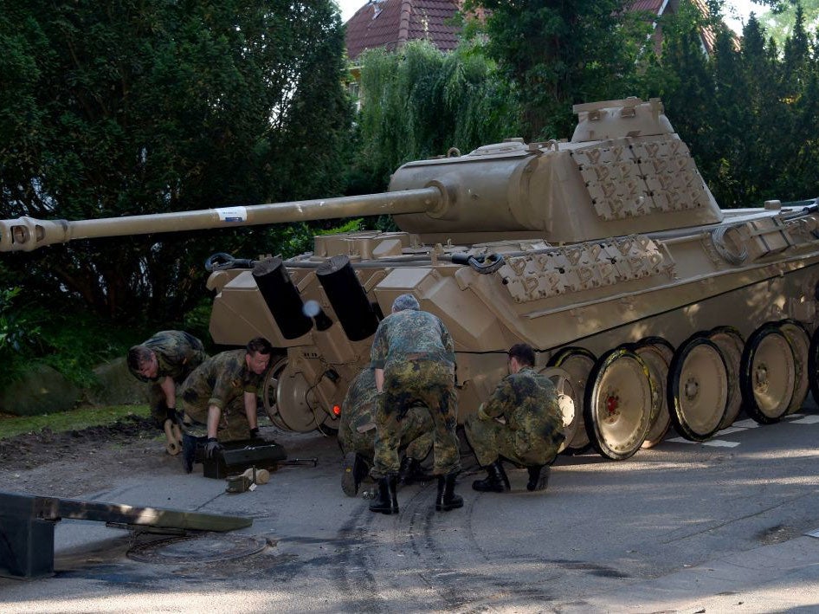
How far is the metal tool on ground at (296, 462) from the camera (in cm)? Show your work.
Edge pixels: (280, 462), (318, 462)
Actual size: about 34.0 cm
Size in pixels = 318 - 280 = 38 px
Focal length: about 1180 px
Depth = focal length * actual size / size in pixels = 1180 * 34.0 / 38 = 1055.8 cm
